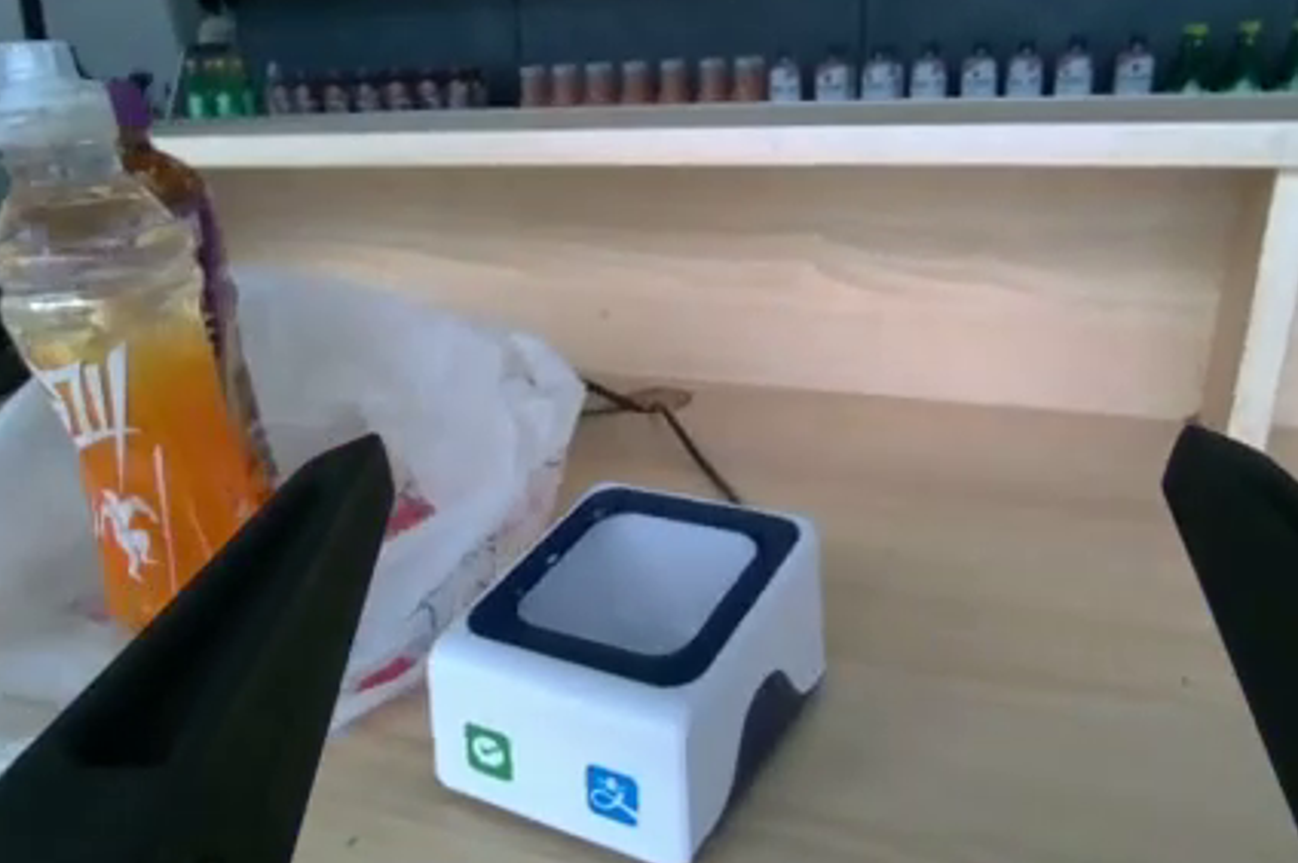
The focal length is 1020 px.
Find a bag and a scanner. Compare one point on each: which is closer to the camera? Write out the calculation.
Bag: pixel (442, 414), depth ≈ 54.3 cm
Scanner: pixel (632, 674), depth ≈ 30.2 cm
Compare the depths: 30.2 < 54.3
Answer: scanner
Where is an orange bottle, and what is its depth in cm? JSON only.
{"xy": [105, 414], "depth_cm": 37.3}
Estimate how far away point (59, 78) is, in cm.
34.4
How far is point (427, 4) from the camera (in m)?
2.020
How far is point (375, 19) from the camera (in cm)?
205.7
